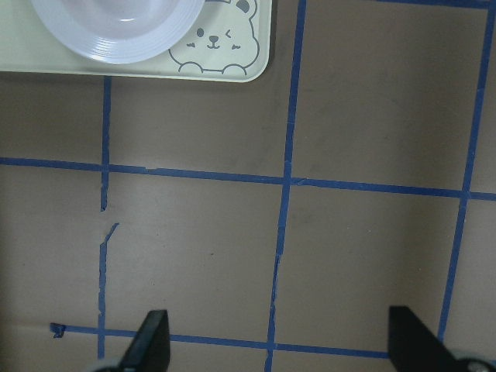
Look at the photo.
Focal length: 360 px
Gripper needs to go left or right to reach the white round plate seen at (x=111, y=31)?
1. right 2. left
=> 2
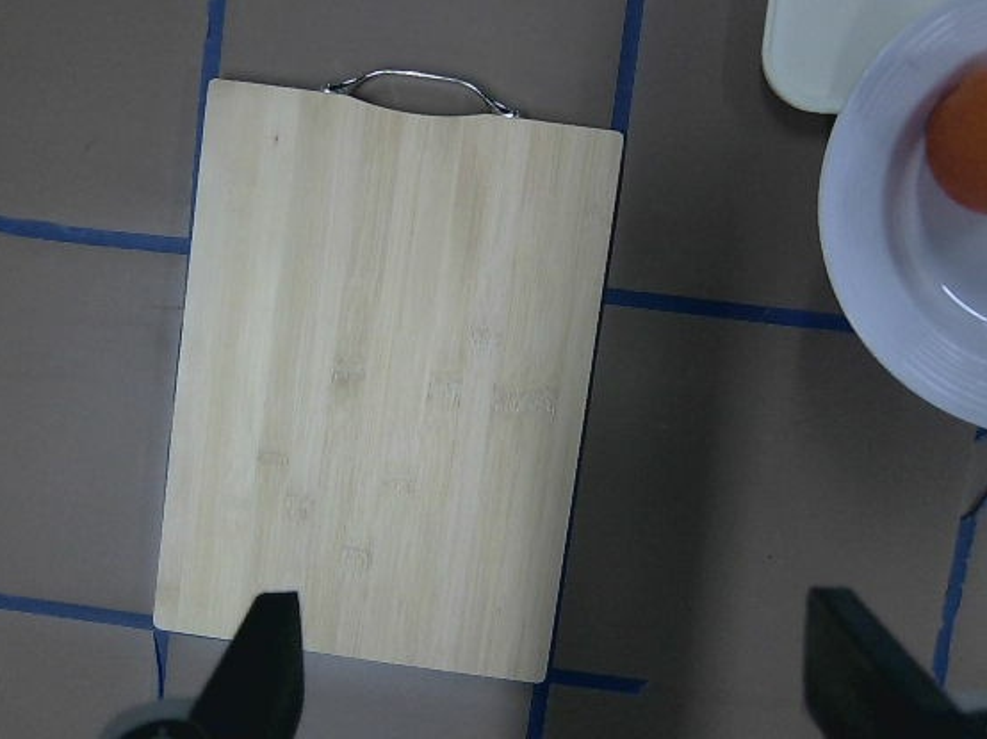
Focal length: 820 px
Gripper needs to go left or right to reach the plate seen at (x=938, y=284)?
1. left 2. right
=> 2
